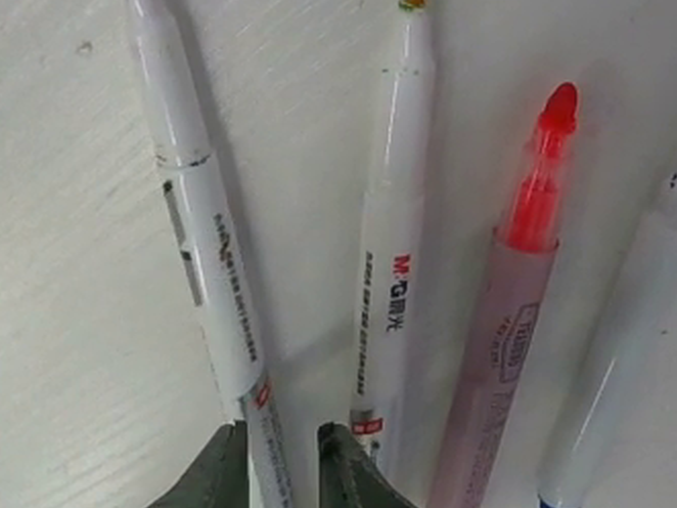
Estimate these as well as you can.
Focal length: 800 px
Find the distance between the spot at (181, 166) and the camera.

~5.2 inches

If you measured from the camera, would the spot at (84, 238) or the spot at (103, 7) be closer?

the spot at (103, 7)

Would you say the spot at (262, 336) sits under 4.6 inches away from the camera? Answer yes or no.

no

How far off is the spot at (520, 134) from whoever took this picture?

~5.1 inches

What's the length of the vector from the spot at (408, 207) to the spot at (422, 429)?

~2.1 inches

The spot at (408, 207) vs the spot at (422, 429), which is nearer the lens?

the spot at (408, 207)

